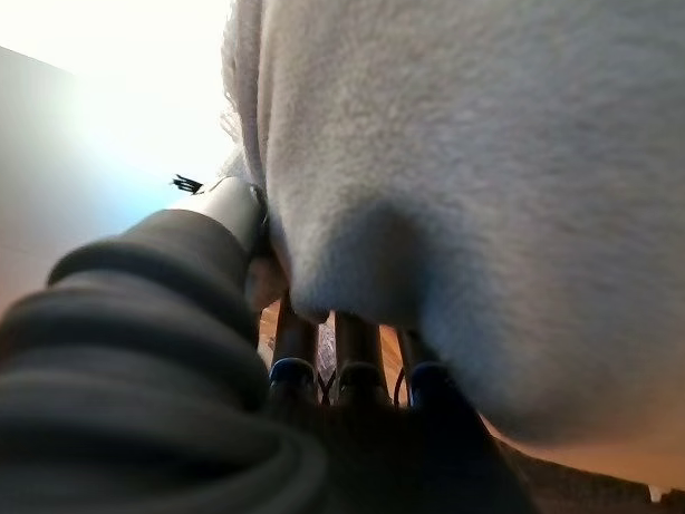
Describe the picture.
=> A close-up view shows fuzzy, pale grey material filling the right side, a dark ribbed tube-like object at the left, and dark gripper-like parts at the bottom centre.
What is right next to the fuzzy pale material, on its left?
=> A dark, ribbed, tube-like object
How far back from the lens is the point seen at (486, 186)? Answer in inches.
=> 2.5 inches
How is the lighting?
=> It is uneven, with a very bright, washed-out area at the upper left and dark shadows at the bottom.
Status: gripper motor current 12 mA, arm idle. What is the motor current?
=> The gripper motor current is 12 mA.
